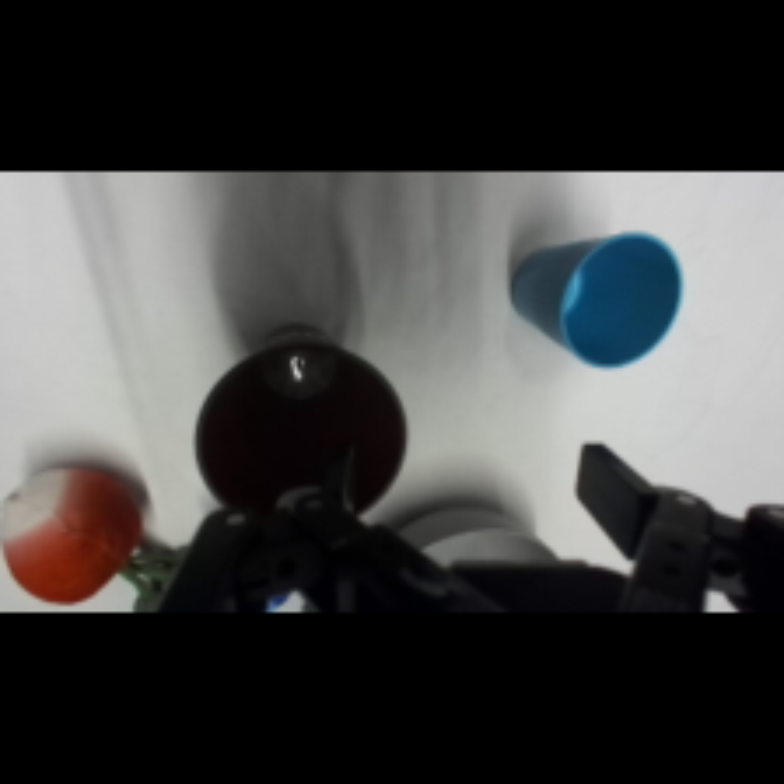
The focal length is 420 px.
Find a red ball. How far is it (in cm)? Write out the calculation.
Position in the image: (68, 530)
Endpoints: (26, 481), (117, 572)
Size in the image = sqrt((117 - 26)^2 + (572 - 481)^2) = 129 px
Physical size ≈ 8.0 cm
Depth = focal length * physical size / size in the image = 420 * 8.0 / 129 = 26.0 cm
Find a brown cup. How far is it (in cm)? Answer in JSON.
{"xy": [299, 428], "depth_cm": 28.6}
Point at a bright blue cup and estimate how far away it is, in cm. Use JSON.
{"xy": [603, 299], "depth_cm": 30.5}
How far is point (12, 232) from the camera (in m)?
0.250
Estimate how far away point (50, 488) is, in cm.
26.2
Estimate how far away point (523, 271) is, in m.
0.306
